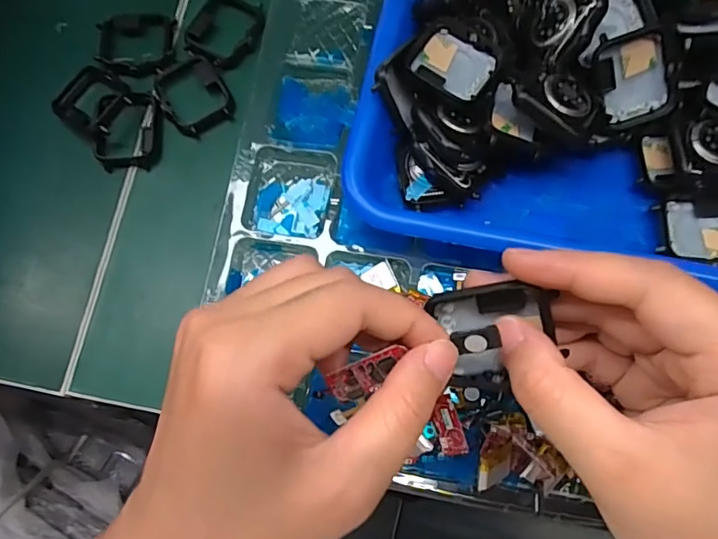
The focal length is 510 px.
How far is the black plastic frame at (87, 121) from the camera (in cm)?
29.3
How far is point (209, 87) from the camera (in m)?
0.291
